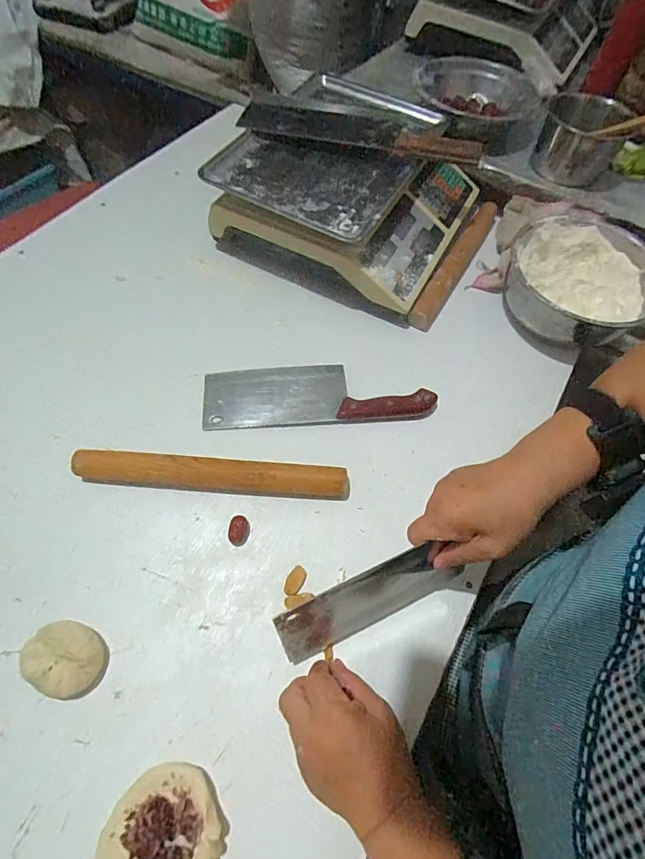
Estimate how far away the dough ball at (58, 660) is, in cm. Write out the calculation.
Edges: (18, 659), (109, 659)
Physical size ≈ 8.0 cm
Size in the image = 109 - 18 = 91 px
Focal length ≈ 420 px
Depth = focal length × physical size / size in the image = 420 × 8.0 / 91 = 36.9 cm
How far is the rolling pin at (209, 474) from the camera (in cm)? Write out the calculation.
Edges: (70, 464), (348, 485)
Physical size ≈ 30.2 cm
Size in the image = √((348 - 70)² + (485 - 464)²) = 279 px
Depth = focal length × physical size / size in the image = 420 × 30.2 / 279 = 45.5 cm
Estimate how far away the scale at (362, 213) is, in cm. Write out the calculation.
Edges: (203, 164), (473, 258)
Physical size ≈ 42.7 cm
Size in the image = √((473 - 203)² + (258 - 164)²) = 286 px
Depth = focal length × physical size / size in the image = 420 × 42.7 / 286 = 62.7 cm
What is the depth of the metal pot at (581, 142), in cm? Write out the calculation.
Edges: (597, 95), (562, 186)
Physical size ≈ 14.8 cm
Size in the image = √((597 - 562)² + (186 - 95)²) = 97 px
Depth = focal length × physical size / size in the image = 420 × 14.8 / 97 = 64.1 cm
